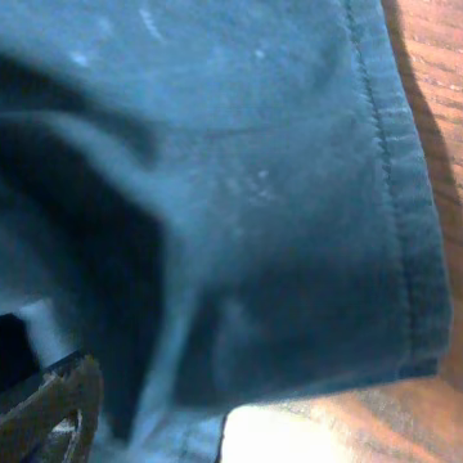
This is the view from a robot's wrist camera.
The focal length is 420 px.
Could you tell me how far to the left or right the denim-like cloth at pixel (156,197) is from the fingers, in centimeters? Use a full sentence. The left/right displacement of the denim-like cloth at pixel (156,197) relative to the tool tip is 4.7 centimeters left.
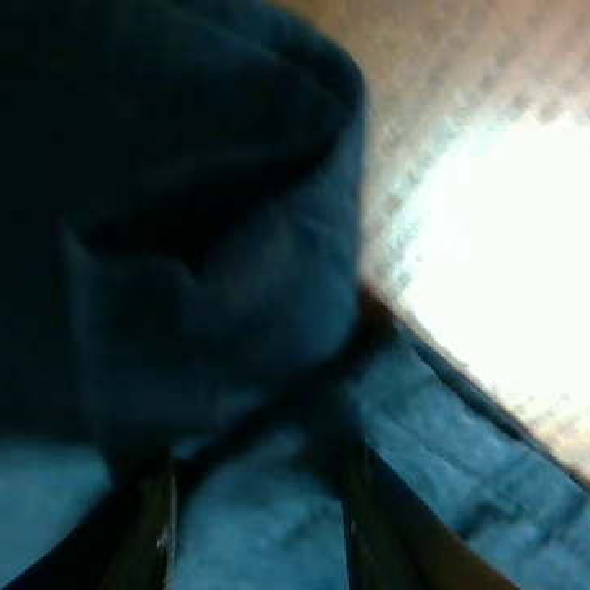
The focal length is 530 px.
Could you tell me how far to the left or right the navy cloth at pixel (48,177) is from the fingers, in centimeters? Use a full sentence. The left/right displacement of the navy cloth at pixel (48,177) relative to the tool tip is 3.0 centimeters left.
